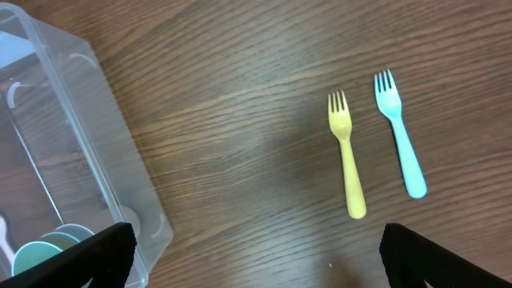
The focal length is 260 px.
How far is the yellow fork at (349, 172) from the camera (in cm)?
32.6
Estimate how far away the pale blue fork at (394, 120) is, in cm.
31.0
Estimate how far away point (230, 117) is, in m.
0.33
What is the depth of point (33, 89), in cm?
35.9
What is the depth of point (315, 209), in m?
0.34
